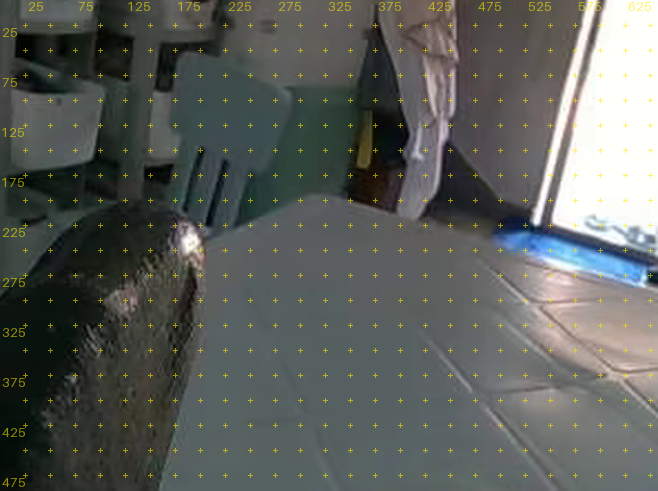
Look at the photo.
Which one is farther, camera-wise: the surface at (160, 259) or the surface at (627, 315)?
surface at (627, 315)
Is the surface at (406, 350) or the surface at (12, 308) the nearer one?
surface at (12, 308)
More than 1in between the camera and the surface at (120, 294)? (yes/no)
yes
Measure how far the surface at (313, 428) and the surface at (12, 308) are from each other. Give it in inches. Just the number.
15.5
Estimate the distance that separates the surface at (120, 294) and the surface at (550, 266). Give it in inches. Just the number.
28.3
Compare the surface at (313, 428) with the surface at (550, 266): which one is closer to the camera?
surface at (313, 428)
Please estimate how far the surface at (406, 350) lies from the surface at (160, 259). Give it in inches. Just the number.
19.0
